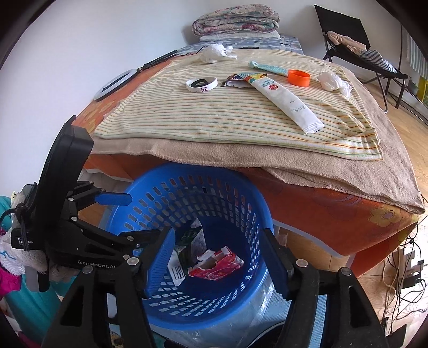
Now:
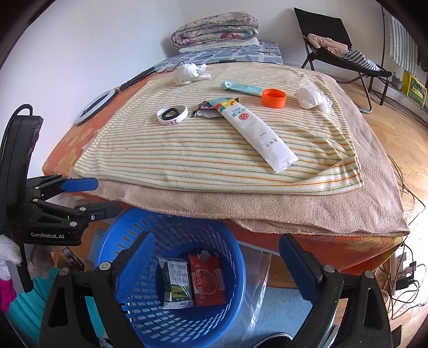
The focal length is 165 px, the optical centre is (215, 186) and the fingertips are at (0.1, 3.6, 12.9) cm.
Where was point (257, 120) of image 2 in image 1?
[286, 91]
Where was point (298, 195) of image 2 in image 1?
[327, 155]
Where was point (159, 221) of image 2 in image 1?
[180, 187]
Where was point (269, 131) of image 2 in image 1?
[298, 100]
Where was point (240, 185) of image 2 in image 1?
[274, 138]
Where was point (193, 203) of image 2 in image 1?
[226, 153]
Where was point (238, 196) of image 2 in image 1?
[272, 149]
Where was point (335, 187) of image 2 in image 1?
[358, 153]
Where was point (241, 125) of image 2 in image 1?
[271, 94]
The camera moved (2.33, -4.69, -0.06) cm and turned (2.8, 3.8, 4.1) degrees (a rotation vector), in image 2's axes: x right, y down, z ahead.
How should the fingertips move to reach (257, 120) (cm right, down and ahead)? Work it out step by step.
In image 1: (286, 91)
Lens distortion: too large to triangulate
Estimated depth: about 21.4 cm
Right of the camera: about 5.9 cm
Down from the camera: about -9.2 cm
From the fingertips = (right, down, depth) - fingertips = (5.9, -9.2, 21.4) - (0.1, 3.6, 12.9) = (5.8, -12.8, 8.5) cm
Would closing now pinch that exact spot? no
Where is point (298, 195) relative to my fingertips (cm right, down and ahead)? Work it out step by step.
In image 1: (327, 155)
Lens distortion: too large to triangulate
Estimated depth: about 16.7 cm
Right of the camera: about 9.3 cm
Down from the camera: about 1.1 cm
From the fingertips = (right, down, depth) - fingertips = (9.3, 1.1, 16.7) - (0.1, 3.6, 12.9) = (9.2, -2.5, 3.8) cm
Would closing now pinch that exact spot? no
